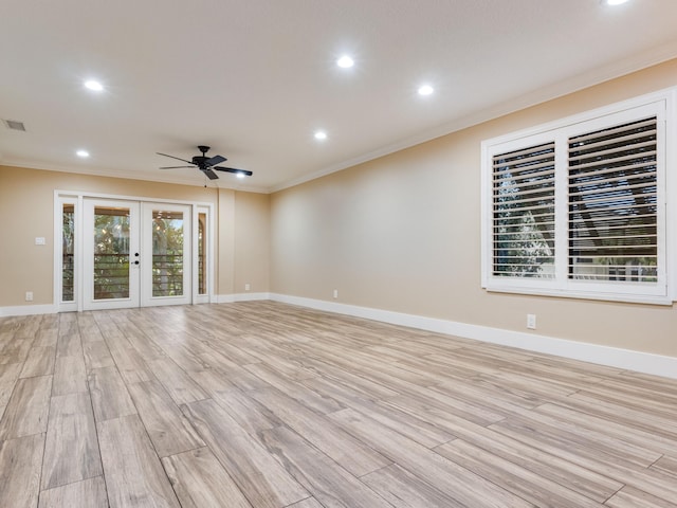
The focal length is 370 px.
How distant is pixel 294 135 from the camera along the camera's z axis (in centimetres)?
490

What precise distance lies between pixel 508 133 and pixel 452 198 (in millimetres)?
921

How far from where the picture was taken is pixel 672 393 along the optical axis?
2500 mm

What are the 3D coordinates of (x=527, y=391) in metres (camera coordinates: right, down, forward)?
(1.30, 0.95, 2.55)

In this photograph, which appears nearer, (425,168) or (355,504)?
(355,504)

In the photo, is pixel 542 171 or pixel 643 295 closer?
pixel 643 295

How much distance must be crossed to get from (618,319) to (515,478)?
2.30 metres

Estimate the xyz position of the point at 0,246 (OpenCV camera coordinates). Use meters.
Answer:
(-5.34, -0.13, 5.83)

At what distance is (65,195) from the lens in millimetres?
6312

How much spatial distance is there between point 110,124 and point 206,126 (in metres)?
1.11

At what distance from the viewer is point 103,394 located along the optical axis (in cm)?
248

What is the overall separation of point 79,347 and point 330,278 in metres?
3.74

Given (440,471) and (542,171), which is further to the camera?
(542,171)

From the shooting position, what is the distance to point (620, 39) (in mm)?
2744

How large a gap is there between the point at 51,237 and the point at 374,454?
22.3 ft

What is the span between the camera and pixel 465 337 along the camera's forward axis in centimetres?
425

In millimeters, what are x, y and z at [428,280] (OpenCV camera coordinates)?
(1159, 346, 4730)

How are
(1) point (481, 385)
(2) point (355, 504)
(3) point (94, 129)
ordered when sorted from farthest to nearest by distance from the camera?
1. (3) point (94, 129)
2. (1) point (481, 385)
3. (2) point (355, 504)

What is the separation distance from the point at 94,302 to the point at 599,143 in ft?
25.0

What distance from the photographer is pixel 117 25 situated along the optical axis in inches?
100

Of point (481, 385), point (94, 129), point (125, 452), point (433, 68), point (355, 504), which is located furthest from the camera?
point (94, 129)

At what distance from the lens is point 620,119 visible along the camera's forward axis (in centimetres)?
312

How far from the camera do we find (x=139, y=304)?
693 cm
